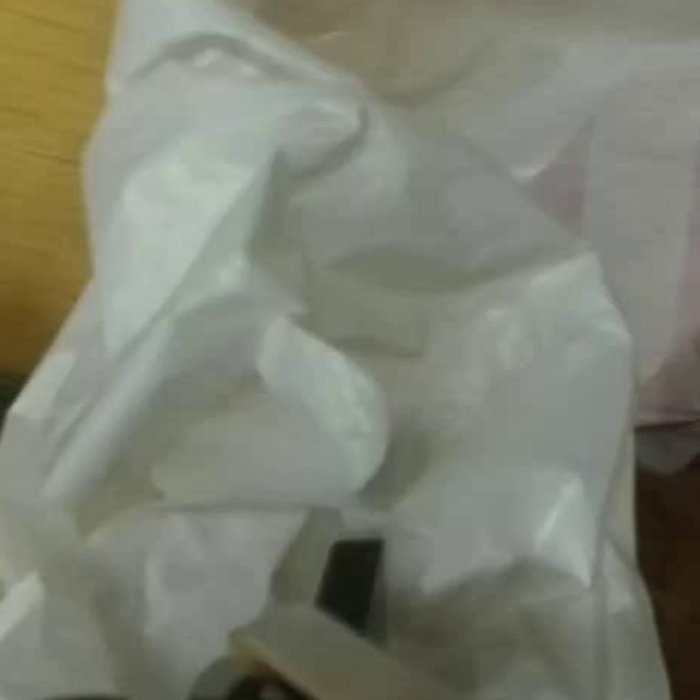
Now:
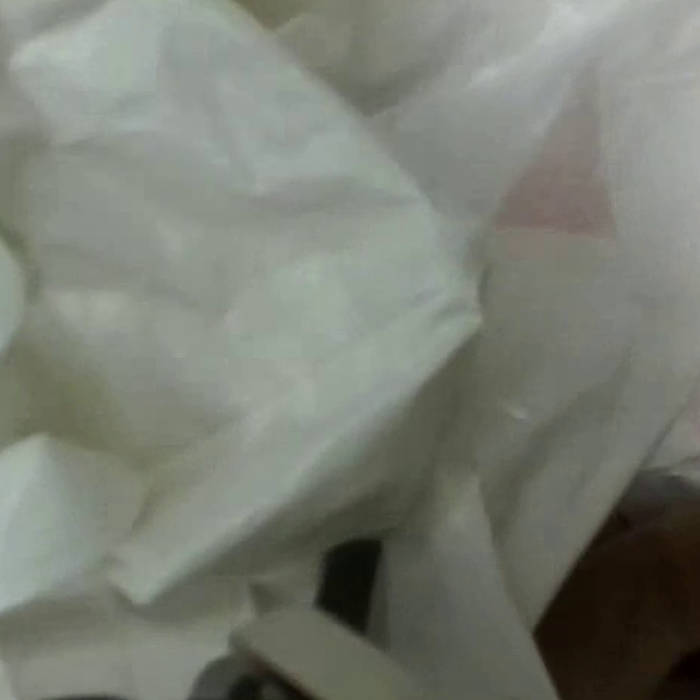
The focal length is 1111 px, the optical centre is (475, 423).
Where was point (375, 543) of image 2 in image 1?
on the gripper
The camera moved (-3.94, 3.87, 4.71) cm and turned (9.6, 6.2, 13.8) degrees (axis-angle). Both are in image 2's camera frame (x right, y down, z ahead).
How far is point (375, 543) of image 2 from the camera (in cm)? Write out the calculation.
Match in image 1: it moves with the camera, so can't triangulate
Depth by eye ≈ 14.9 cm
